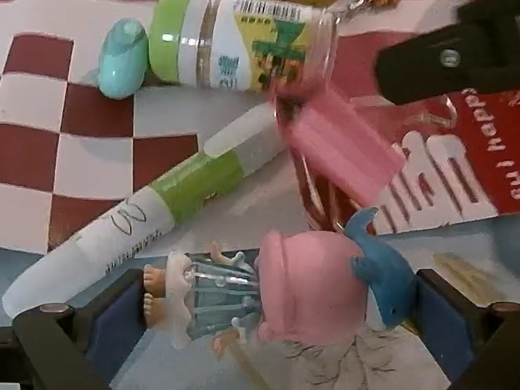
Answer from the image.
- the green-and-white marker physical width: 17 mm.
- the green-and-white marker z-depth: 211 mm.
